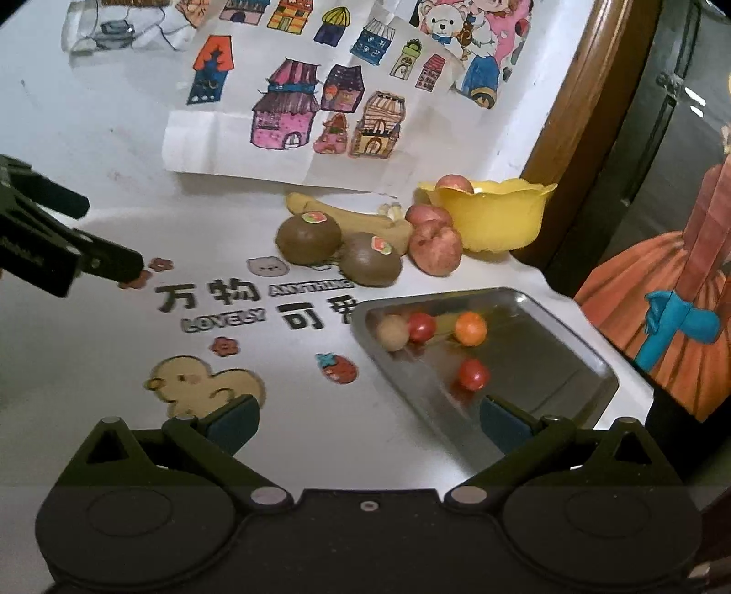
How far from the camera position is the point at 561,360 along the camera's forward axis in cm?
34.6

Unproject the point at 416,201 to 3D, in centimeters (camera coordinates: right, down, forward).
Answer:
(8.1, -19.4, 55.7)

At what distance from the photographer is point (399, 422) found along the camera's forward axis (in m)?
0.21

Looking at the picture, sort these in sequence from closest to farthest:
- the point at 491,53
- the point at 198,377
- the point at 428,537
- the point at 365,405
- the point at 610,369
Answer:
1. the point at 428,537
2. the point at 198,377
3. the point at 365,405
4. the point at 610,369
5. the point at 491,53

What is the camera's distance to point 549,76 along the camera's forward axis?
0.47 metres

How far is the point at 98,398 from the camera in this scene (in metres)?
0.14

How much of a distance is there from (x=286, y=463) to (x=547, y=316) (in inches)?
14.85

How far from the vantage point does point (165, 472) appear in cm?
5.5

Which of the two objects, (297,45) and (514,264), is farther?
(514,264)

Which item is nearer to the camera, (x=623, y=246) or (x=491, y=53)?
(x=491, y=53)

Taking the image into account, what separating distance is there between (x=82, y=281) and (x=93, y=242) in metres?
0.12

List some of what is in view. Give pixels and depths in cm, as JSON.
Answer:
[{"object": "yellow bowl", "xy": [496, 220], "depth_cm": 42.2}, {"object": "metal tray", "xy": [544, 375], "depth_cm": 31.2}]

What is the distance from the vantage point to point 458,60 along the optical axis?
1.249 ft

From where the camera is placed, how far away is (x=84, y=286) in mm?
191

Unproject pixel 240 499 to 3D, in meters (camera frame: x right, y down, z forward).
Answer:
(-0.023, 0.033, 0.051)

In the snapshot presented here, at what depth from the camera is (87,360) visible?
15.4 cm

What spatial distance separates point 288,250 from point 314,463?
193mm

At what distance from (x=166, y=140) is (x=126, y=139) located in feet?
0.14
